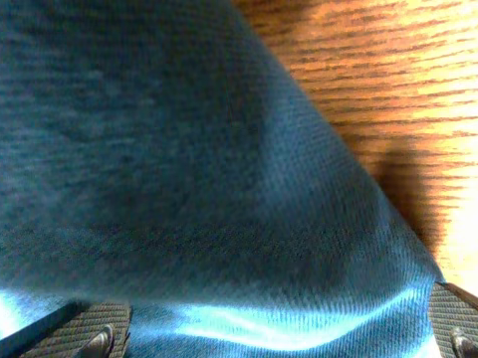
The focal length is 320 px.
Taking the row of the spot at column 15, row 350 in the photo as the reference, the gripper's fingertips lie above it.
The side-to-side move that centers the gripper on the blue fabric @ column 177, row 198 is 2.1 cm to the left.
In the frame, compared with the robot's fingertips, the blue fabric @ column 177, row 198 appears higher.
